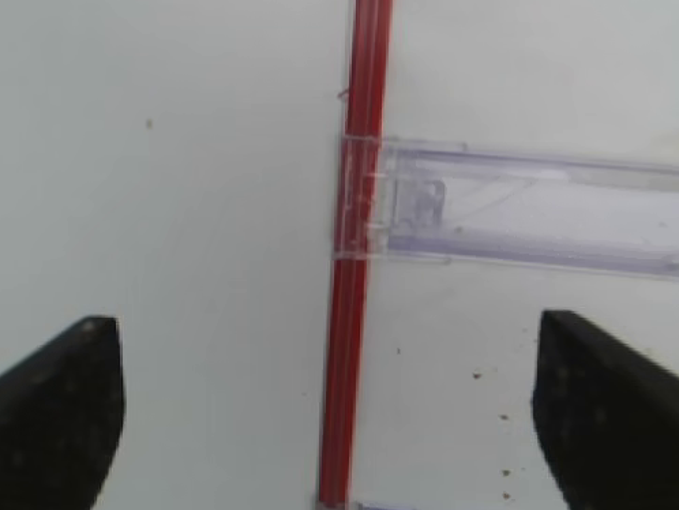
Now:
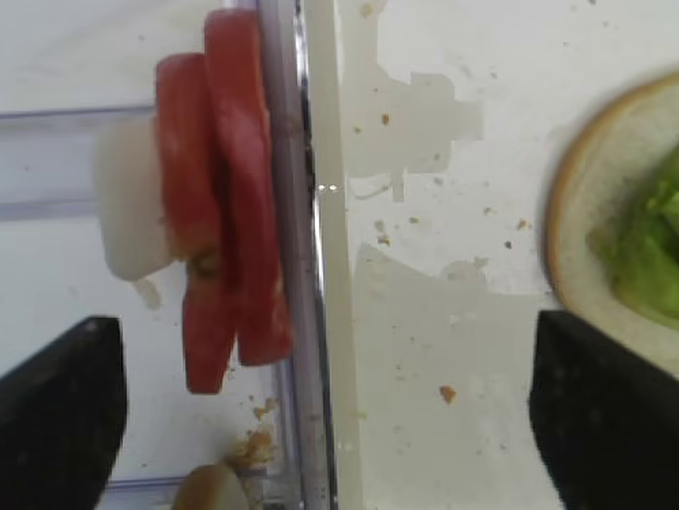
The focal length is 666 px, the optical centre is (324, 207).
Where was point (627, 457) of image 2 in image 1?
on the gripper
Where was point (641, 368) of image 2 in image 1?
on the gripper
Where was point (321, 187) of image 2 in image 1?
out of view
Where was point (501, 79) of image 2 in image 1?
out of view
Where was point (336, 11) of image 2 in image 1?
out of view
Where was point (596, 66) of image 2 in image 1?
out of view
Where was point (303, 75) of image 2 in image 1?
out of view
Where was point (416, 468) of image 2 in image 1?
out of view
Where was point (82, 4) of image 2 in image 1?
out of view
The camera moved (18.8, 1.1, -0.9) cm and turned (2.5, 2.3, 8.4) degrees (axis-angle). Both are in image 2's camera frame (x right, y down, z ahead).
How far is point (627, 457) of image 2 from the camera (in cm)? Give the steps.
Same point in image 1: it moves with the camera, so can't triangulate
Estimated depth ~ 8.8 cm
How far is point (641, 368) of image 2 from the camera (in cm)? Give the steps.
Same point in image 1: it moves with the camera, so can't triangulate
Estimated depth ~ 9.4 cm
